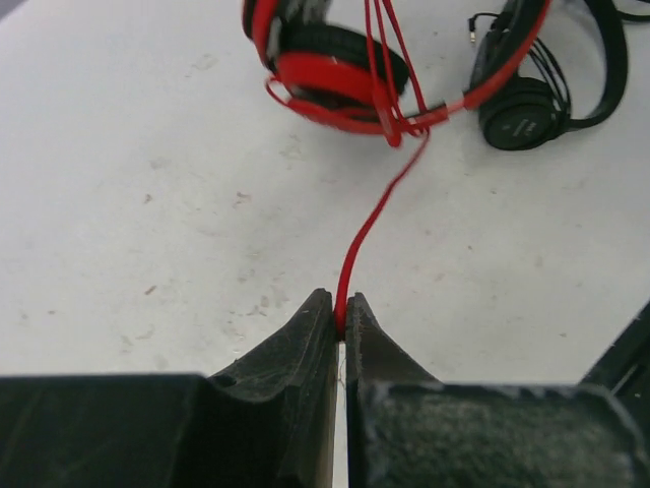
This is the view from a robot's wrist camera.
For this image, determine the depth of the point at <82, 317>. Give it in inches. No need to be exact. 17 inches
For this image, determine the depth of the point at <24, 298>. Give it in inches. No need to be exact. 18 inches
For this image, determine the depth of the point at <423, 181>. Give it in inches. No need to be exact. 17 inches
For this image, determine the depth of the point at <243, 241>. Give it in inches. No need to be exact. 17 inches
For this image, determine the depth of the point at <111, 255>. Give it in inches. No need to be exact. 18 inches
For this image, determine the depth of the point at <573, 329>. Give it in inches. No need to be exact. 15 inches
